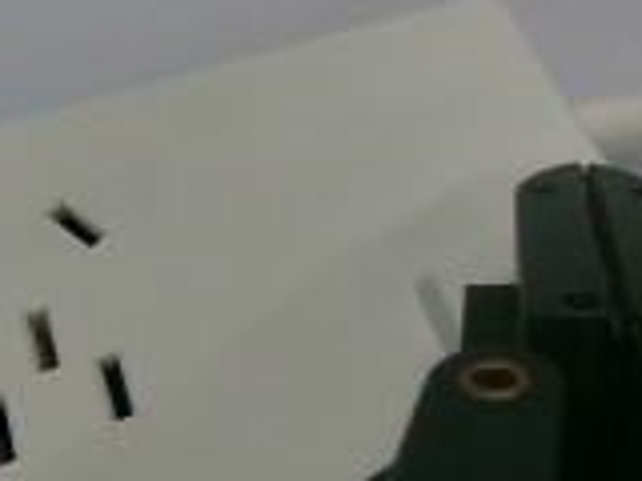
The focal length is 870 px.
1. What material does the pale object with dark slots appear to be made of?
It appears to be made of plastic.
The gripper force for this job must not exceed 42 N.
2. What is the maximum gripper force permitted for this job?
42 N
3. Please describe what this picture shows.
A dark gripper is positioned at the lower right, in front of a white power outlet panel with several narrow black slots on its left side.
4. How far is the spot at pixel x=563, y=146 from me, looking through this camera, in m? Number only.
0.118
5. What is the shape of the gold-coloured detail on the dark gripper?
Ring
